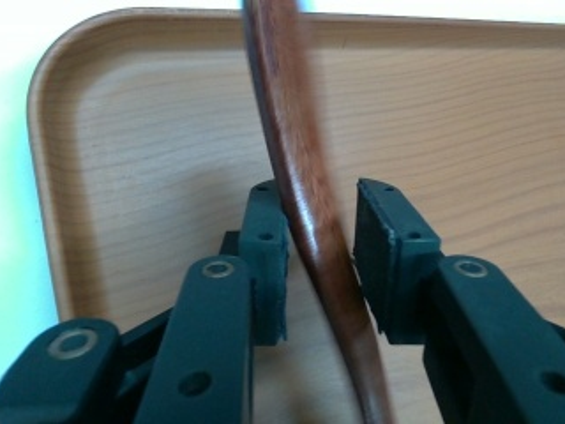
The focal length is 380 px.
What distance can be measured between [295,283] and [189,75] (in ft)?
0.23

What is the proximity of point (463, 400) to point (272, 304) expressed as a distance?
38mm

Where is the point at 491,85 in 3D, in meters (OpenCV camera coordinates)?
(0.097, -0.059, 0.174)

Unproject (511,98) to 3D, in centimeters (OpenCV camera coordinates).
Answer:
(10.9, -5.4, 17.7)

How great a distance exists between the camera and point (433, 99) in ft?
0.52

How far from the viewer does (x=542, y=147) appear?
0.578 ft

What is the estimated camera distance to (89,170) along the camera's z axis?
103 millimetres

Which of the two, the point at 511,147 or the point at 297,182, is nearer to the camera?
the point at 297,182

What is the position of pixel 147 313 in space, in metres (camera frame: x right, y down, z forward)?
(-0.034, 0.026, 0.099)

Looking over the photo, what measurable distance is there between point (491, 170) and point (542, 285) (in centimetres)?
5.2

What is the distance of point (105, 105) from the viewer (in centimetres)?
10.8

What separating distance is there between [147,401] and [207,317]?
0.052 feet

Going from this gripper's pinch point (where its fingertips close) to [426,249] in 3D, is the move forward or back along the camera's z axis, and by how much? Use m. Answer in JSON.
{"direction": "back", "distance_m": 0.038}

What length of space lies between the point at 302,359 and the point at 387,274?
48 millimetres

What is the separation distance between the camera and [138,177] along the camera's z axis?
10.7 centimetres

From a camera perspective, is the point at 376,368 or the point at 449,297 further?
the point at 376,368

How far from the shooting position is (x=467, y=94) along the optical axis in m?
0.17

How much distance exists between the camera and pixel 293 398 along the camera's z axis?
107mm

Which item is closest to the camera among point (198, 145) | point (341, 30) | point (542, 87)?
point (198, 145)

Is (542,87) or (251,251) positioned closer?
(251,251)

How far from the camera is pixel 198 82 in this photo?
120 millimetres

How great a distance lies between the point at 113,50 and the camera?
0.361 feet

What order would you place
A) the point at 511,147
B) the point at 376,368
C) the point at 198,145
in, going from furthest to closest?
the point at 511,147 > the point at 198,145 > the point at 376,368

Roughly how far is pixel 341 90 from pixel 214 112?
49 mm

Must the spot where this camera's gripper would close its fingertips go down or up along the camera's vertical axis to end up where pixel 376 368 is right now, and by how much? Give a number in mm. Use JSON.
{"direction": "down", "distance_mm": 36}

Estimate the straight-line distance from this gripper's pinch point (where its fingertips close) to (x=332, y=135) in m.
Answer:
0.04

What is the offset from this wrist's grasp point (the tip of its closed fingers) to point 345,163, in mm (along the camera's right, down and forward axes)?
(8, -19, 21)
